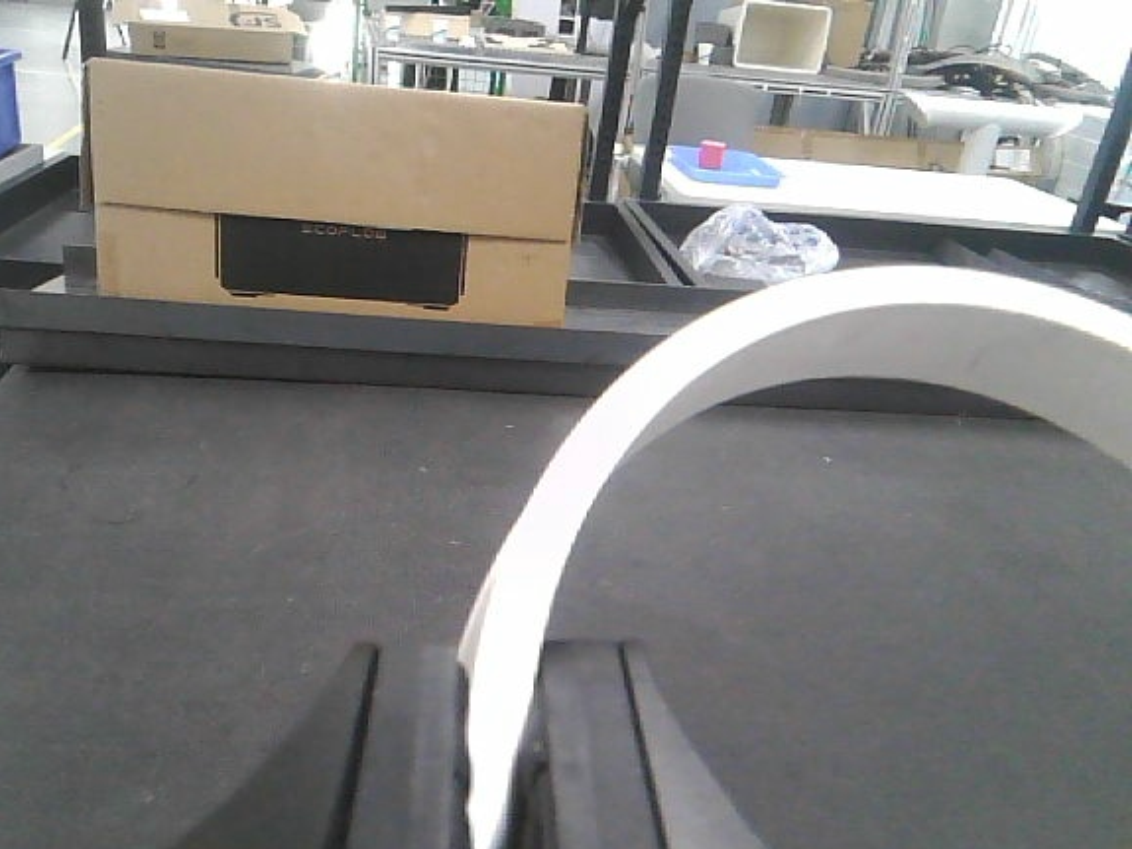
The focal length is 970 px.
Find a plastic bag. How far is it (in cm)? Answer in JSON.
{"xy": [741, 245], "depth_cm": 175.9}
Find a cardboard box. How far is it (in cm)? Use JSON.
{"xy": [276, 192], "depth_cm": 92.3}
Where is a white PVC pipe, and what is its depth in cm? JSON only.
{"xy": [1042, 349], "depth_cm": 17.3}
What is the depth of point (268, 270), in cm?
95.2
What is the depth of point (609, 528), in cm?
80.1
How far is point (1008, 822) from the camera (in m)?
0.566
